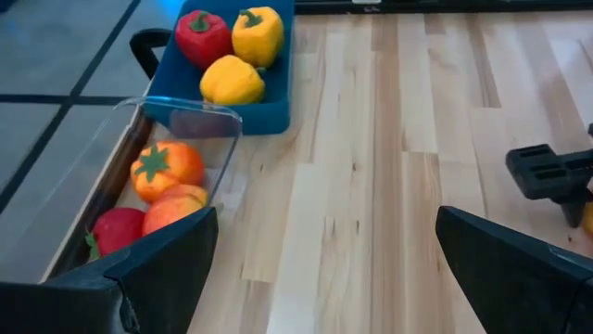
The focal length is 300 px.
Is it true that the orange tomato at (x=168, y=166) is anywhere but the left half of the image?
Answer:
No
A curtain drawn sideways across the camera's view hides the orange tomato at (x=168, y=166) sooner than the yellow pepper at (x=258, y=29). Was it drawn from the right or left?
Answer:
Left
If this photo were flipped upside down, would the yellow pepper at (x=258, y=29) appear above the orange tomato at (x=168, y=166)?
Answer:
No
